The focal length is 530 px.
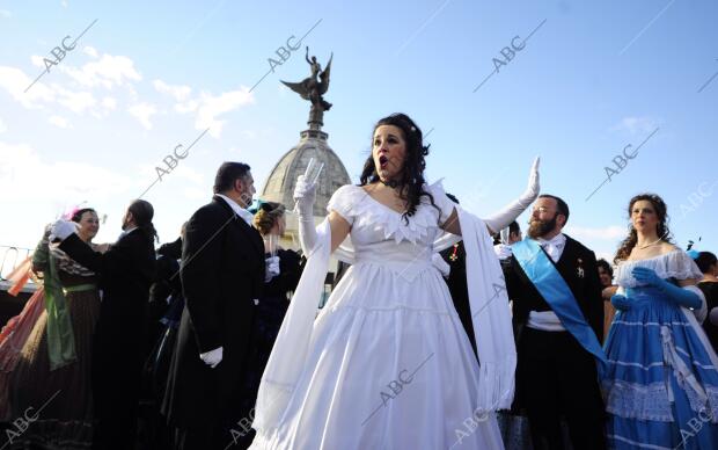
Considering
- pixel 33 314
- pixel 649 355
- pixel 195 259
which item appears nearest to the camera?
pixel 195 259

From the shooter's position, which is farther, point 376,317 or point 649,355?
point 649,355

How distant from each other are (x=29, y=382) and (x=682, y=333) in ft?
16.6

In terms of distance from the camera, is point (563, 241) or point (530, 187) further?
point (563, 241)

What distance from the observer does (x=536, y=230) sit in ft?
14.5

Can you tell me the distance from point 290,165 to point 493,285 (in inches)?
719

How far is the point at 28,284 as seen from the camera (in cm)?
696

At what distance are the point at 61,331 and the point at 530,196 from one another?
12.3 ft

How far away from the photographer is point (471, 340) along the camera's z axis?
13.0ft

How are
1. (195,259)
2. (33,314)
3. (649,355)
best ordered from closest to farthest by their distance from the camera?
1. (195,259)
2. (649,355)
3. (33,314)

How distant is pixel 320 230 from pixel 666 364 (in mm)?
2813

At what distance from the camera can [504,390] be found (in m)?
2.61

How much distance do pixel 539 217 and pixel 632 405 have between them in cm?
156

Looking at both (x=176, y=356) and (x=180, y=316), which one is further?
(x=180, y=316)

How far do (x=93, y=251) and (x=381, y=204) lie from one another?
2.43 metres

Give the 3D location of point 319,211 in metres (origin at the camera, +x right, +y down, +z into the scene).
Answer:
(-1.43, -0.48, 19.00)

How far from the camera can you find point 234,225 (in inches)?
140

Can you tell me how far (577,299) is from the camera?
4086 millimetres

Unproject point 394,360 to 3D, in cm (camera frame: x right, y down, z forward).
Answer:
(17, 65, 258)

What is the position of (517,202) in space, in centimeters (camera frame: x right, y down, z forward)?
(98, -14, 331)

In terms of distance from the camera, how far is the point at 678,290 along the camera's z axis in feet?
13.2

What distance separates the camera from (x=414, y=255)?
3021 millimetres

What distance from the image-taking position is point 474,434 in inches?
99.0
